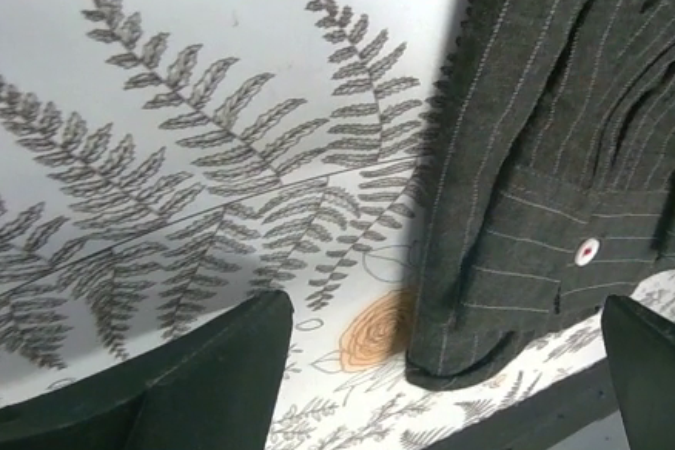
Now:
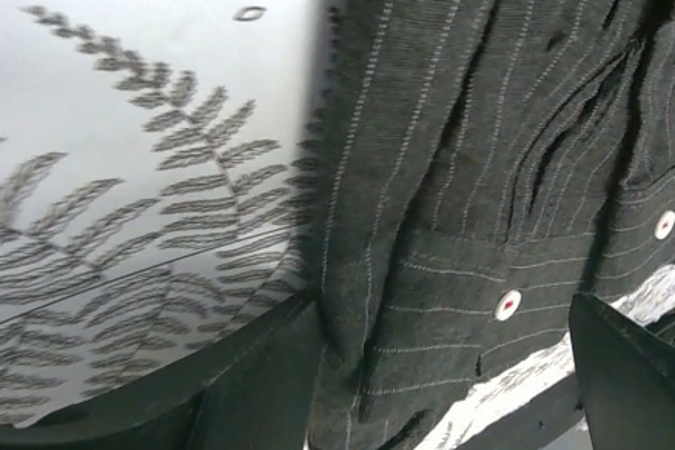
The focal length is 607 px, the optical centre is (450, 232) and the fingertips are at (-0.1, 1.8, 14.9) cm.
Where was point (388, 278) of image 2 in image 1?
[489, 205]
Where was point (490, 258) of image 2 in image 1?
[576, 200]
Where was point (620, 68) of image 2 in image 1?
out of view
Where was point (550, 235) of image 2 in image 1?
[629, 188]
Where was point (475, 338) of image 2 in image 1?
[556, 273]
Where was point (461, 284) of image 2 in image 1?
[549, 220]
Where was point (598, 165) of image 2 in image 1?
out of view
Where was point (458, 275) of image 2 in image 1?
[547, 211]
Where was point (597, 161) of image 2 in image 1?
out of view
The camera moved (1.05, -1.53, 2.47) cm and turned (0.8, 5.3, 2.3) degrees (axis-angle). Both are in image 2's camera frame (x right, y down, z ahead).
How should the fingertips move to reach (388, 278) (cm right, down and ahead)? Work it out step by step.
In image 1: (489, 205)
Lens distortion: small
Without the rotation = (489, 205) rotated by (-0.8, -5.3, -2.3) degrees = (432, 213)
Shift in y = 213 - 278 = -65 px
Pixels from centre = 213 - 232 = -19 px
Depth = (focal length * move down - pixels from centre * move ahead) / shift = (607 * (-1.53) - (-19) * 2.47) / (-65) = (-928.71 - (-46.93)) / (-65) = -881.78 / (-65) = 13.6 cm
Right of the camera = (x - centre x) * depth / focal length = (388 - 450) * 13.6 / 607 = -1.4 cm
Down from the camera = (y - centre y) * depth / focal length = (278 - 232) * 13.6 / 607 = 1.0 cm
Offset = (right, down, depth) - fingertips = (-1.4, 1.0, 13.6) - (-0.1, 1.8, 14.9) = (-1.3, -0.8, -1.3) cm
Between the fingers? maybe
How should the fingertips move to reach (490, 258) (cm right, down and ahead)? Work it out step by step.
In image 1: (576, 200)
Lens distortion: small
Without the rotation = (576, 200) rotated by (-0.8, -5.3, -2.3) degrees = (517, 205)
Shift in y = 205 - 258 = -53 px
Pixels from centre = 205 - 232 = -27 px
Depth = (focal length * move down - pixels from centre * move ahead) / shift = (607 * (-1.53) - (-27) * 2.47) / (-53) = (-928.71 - (-66.69)) / (-53) = -862.02 / (-53) = 16.3 cm
Right of the camera = (x - centre x) * depth / focal length = (490 - 450) * 16.3 / 607 = 1.1 cm
Down from the camera = (y - centre y) * depth / focal length = (258 - 232) * 16.3 / 607 = 0.7 cm
Offset = (right, down, depth) - fingertips = (1.1, 0.7, 16.3) - (-0.1, 1.8, 14.9) = (1.2, -1.1, 1.4) cm
Between the fingers? no
